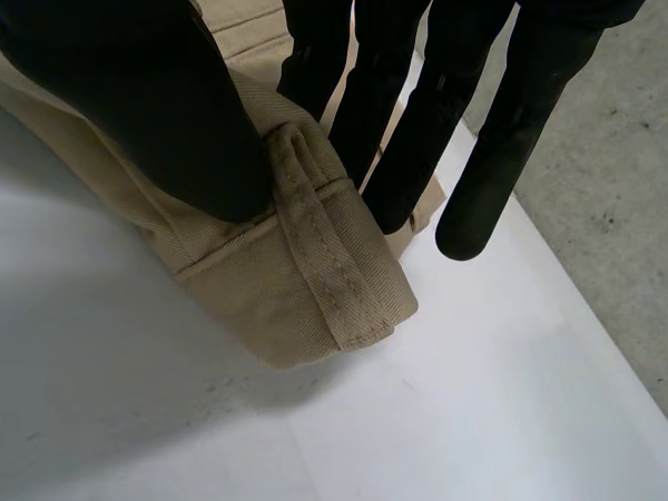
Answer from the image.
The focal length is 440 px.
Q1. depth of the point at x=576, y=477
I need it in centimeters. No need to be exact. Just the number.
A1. 25

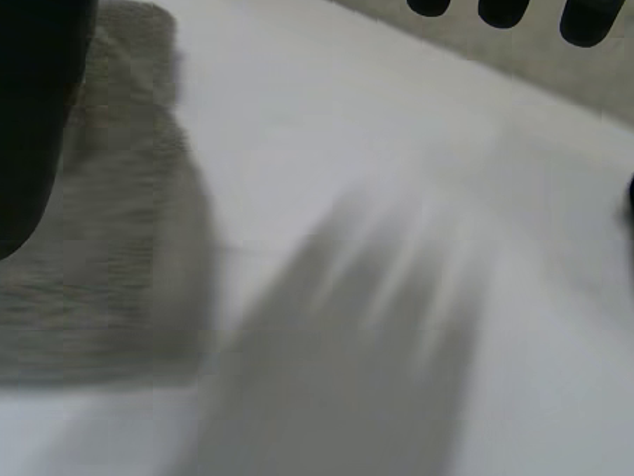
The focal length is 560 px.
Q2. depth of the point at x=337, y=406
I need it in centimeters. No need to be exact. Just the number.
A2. 20

